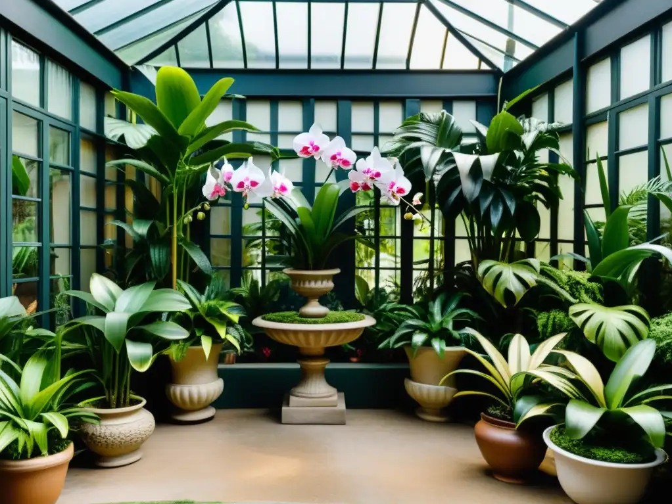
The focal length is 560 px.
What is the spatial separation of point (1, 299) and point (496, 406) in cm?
245

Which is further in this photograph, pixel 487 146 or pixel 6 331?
pixel 487 146

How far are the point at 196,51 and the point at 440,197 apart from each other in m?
2.34

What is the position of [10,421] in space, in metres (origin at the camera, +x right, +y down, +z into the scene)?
(-1.27, 0.66, 2.19)

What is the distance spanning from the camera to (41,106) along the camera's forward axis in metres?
3.22

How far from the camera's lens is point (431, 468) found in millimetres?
2813

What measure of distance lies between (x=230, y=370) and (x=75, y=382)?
3.96 feet

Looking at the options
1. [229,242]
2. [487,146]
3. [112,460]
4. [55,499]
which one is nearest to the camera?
[55,499]

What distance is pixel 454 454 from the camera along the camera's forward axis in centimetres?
302

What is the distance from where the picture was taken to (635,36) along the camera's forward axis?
3044mm

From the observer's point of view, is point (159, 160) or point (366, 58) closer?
point (159, 160)

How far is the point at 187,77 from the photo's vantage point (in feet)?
10.9

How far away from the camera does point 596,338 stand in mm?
2492

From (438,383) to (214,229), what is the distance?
2116 millimetres

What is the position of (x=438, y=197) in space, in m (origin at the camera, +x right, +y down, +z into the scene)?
(0.67, -0.35, 3.65)

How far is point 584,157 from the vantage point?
3.57 meters

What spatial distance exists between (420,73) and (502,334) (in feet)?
7.02

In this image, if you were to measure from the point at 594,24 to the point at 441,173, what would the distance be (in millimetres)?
1243

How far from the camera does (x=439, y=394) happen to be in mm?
3545

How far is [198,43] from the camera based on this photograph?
4476 mm

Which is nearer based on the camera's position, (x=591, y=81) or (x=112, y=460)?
(x=112, y=460)

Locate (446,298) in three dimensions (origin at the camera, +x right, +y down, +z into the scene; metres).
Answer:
(0.74, 0.32, 3.80)

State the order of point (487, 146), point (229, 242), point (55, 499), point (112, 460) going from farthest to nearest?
point (229, 242)
point (487, 146)
point (112, 460)
point (55, 499)
